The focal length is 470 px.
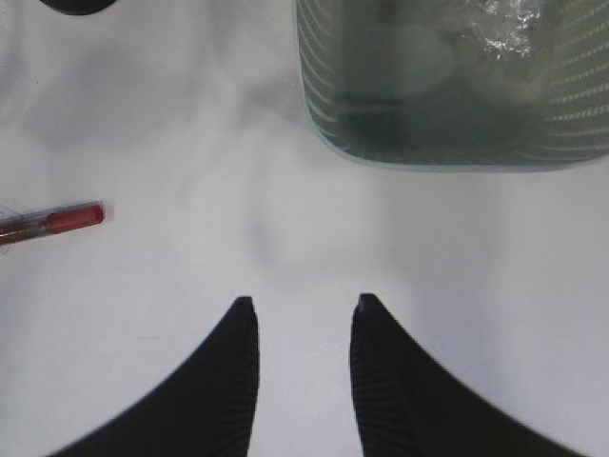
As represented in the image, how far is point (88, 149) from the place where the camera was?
1.025ft

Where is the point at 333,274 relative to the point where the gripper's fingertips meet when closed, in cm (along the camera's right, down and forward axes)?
(1.8, 1.5, 17.3)

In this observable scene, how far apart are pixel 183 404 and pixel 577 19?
28.8cm

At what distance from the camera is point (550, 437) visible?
28.0 centimetres

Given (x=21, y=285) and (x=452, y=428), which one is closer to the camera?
(x=452, y=428)

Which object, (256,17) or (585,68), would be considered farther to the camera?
(256,17)

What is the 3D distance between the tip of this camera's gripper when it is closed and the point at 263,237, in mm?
180

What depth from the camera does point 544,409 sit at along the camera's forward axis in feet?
0.921

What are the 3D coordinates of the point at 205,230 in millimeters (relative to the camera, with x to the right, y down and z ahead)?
(-66, 13, 303)

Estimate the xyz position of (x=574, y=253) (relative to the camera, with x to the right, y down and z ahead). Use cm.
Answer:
(15.9, 2.5, 27.9)

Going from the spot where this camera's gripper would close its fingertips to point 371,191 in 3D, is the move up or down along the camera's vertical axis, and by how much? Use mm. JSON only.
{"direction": "up", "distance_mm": 37}

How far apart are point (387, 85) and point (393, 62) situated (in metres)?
0.014

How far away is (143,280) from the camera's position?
0.308 metres

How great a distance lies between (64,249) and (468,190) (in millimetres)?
264

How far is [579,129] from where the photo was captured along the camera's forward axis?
23.7 cm

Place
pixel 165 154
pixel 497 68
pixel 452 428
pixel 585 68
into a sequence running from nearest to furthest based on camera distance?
pixel 452 428
pixel 585 68
pixel 497 68
pixel 165 154

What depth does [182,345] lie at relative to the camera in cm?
30.5

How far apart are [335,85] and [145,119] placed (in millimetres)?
127

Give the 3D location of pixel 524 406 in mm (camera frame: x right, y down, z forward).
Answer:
(131, 117, 282)

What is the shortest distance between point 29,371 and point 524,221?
33.5 cm

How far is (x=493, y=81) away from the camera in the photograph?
11.12 inches

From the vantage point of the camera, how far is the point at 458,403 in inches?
2.84

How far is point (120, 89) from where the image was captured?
0.310 m

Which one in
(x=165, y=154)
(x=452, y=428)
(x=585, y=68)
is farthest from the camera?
(x=165, y=154)

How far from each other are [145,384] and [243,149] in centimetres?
16.6

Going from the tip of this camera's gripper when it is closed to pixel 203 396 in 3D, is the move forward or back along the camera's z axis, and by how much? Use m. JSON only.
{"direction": "back", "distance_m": 0.046}
